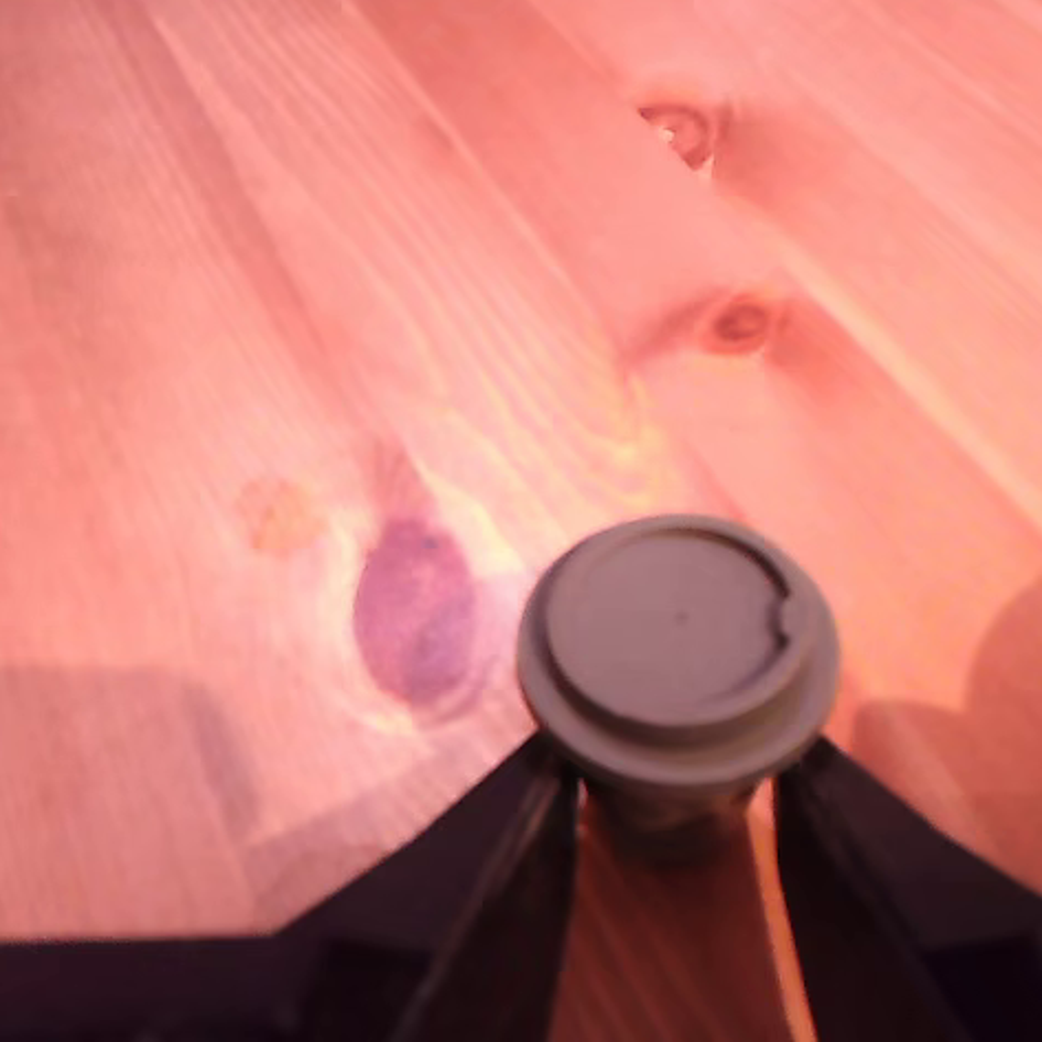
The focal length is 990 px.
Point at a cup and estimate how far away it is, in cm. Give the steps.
Location: (679, 646)
Edges: (562, 750), (814, 585)
Size in pixels = sqrt((814 - 562)^2 + (750 - 585)^2) = 301 px
Actual size: about 3.2 cm
Depth = focal length * actual size / size in pixels = 990 * 3.2 / 301 = 10.5 cm
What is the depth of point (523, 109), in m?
0.240
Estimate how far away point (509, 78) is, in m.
0.248
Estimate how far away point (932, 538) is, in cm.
17.4
